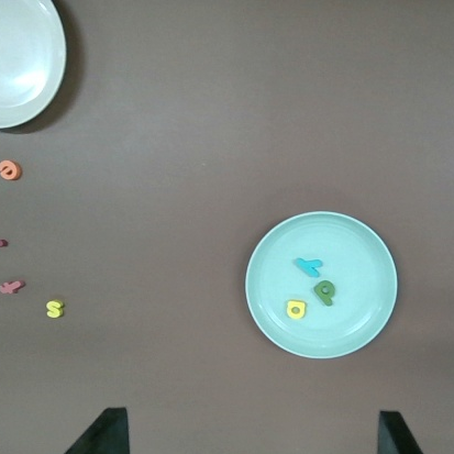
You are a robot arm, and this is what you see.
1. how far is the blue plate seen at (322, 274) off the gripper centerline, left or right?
Just about 65 mm to the right.
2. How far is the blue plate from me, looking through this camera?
Around 577 mm.
